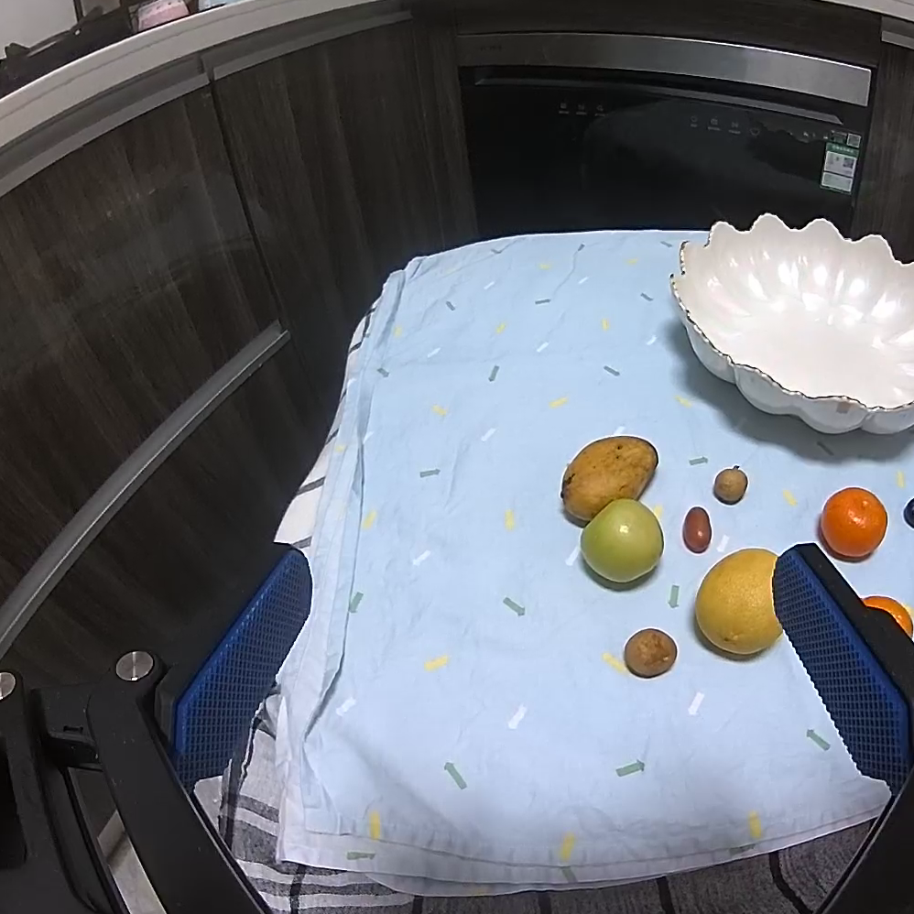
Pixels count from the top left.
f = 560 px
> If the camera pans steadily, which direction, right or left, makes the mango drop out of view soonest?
left
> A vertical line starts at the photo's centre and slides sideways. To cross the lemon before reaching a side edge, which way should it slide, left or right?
right
